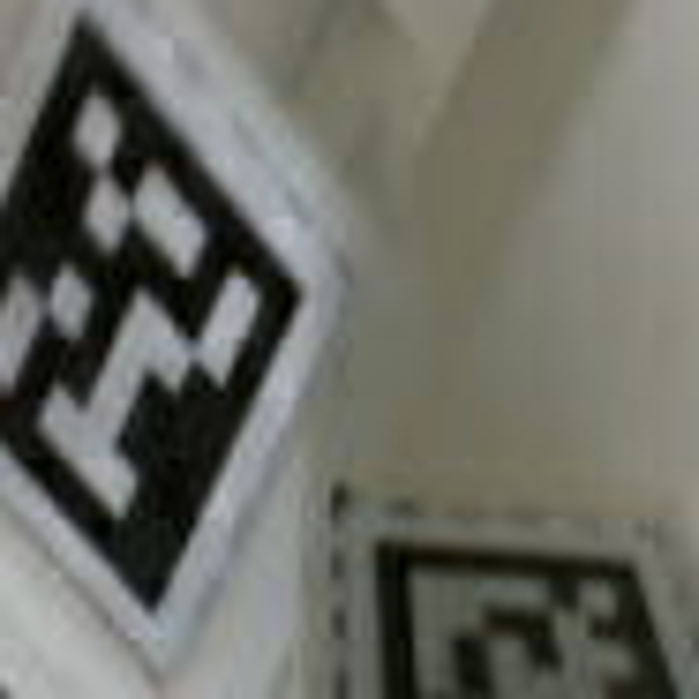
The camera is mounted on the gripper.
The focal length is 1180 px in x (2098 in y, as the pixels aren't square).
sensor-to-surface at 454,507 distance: 0.09 m
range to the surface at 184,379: 0.09 m
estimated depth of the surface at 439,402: 0.09 m
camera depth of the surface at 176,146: 0.08 m
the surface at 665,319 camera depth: 0.09 m
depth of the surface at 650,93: 0.08 m
